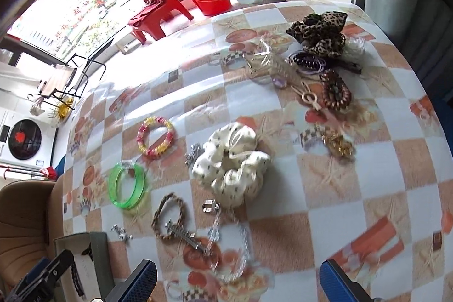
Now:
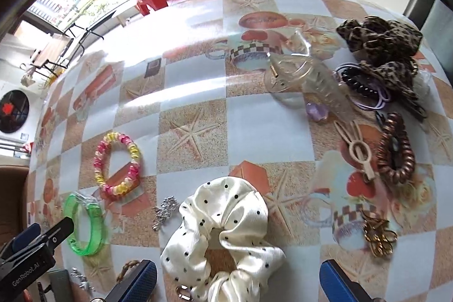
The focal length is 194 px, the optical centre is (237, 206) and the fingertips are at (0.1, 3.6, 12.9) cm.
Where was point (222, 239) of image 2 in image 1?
[230, 153]
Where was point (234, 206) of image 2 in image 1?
[235, 134]
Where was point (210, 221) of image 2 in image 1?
[222, 145]
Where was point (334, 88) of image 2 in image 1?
[285, 66]
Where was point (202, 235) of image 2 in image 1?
[218, 150]
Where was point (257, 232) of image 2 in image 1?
[250, 145]
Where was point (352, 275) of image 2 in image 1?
[325, 173]
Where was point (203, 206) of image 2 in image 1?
[217, 140]
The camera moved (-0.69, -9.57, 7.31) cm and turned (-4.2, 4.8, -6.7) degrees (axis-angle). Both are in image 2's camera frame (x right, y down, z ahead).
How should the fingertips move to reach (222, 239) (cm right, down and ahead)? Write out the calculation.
Same point in image 1: (230, 153)
Lens distortion: small
Corrected for the turn = (230, 153) rotated by (4.2, -4.8, 6.7) degrees = (221, 136)
Disparity in y = 136 - 239 = -103 px
Pixels from centre = 136 - 206 = -70 px
Depth = (focal length * move down - pixels from centre * move ahead) / disparity = (194 * (-9.57) - (-70) * 7.31) / (-103) = (-1856.58 - (-511.7)) / (-103) = -1344.88 / (-103) = 13.1 cm
Right of the camera = (x - centre x) * depth / focal length = (222 - 237) * 13.1 / 194 = -1.0 cm
Down from the camera = (y - centre y) * depth / focal length = (239 - 206) * 13.1 / 194 = 2.2 cm
From the fingertips = (right, down, depth) - fingertips = (-1.0, 2.2, 13.1) - (0.1, 3.6, 12.9) = (-1.1, -1.4, 0.2) cm
Between the fingers? maybe
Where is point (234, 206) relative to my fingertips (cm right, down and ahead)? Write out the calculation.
Same point in image 1: (235, 134)
Lens distortion: small
Corrected for the turn = (235, 134) rotated by (4.2, -4.8, 6.7) degrees = (228, 116)
Disparity in y = 116 - 206 = -90 px
Pixels from centre = 116 - 206 = -90 px
Depth = (focal length * move down - pixels from centre * move ahead) / disparity = (194 * (-9.57) - (-90) * 7.31) / (-90) = (-1856.58 - (-657.9)) / (-90) = -1198.68 / (-90) = 13.3 cm
Right of the camera = (x - centre x) * depth / focal length = (234 - 237) * 13.3 / 194 = -0.2 cm
Down from the camera = (y - centre y) * depth / focal length = (206 - 206) * 13.3 / 194 = 0.0 cm
From the fingertips = (right, down, depth) - fingertips = (-0.2, 0.0, 13.3) - (0.1, 3.6, 12.9) = (-0.3, -3.6, 0.4) cm
Between the fingers? no
